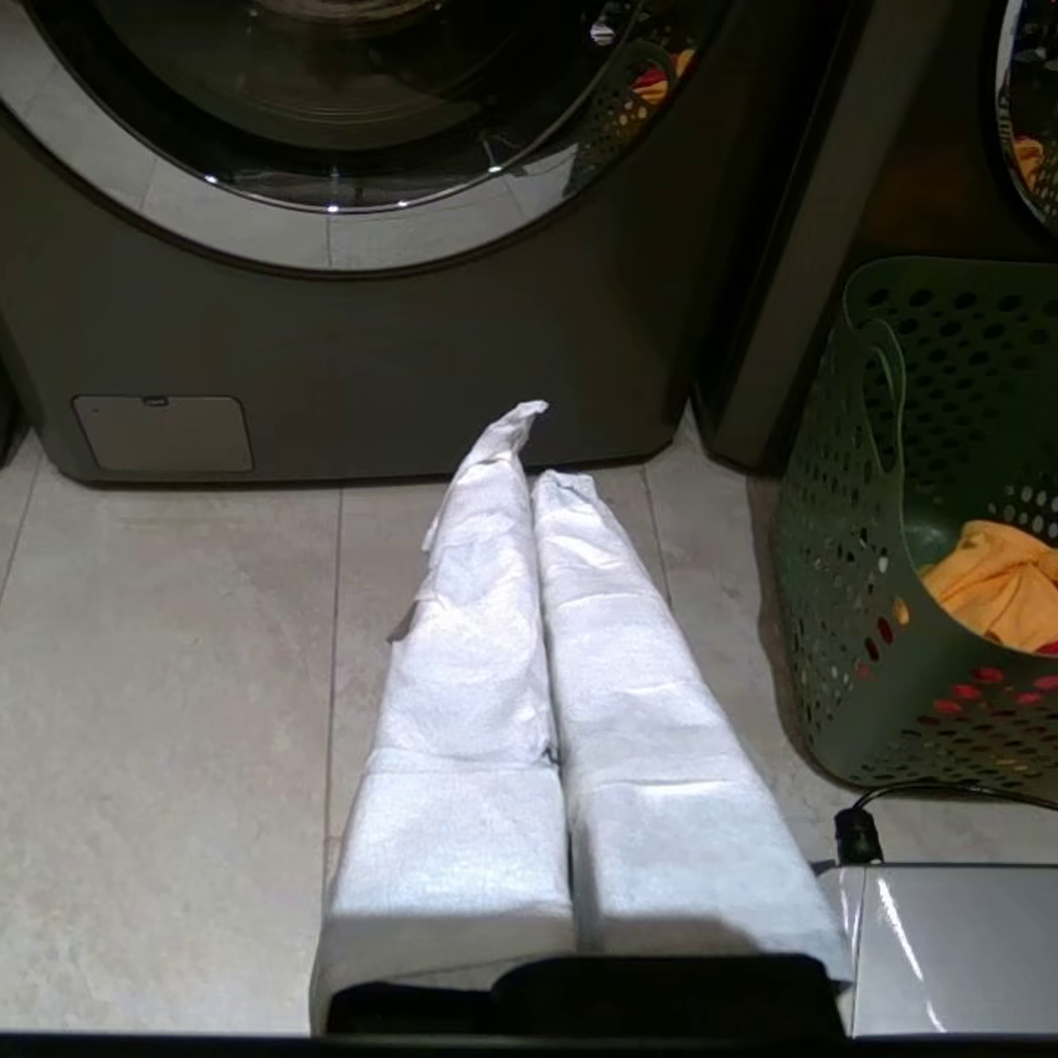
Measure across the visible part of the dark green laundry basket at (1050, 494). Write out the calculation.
Physical size: about 41.0 cm
Edges: (1050, 266), (1050, 769)
Apparent size = 769 - 266 = 503 px
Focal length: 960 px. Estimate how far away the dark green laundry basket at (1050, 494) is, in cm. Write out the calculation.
Depth = focal length * physical size / apparent size = 960 * 41.0 / 503 = 78.3 cm
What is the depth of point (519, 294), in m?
0.803
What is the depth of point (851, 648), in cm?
71.7
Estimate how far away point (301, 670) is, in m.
0.871
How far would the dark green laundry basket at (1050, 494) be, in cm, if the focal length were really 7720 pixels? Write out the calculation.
Depth = focal length * physical size / apparent size = 7720 * 41.0 / 503 = 629.3 cm
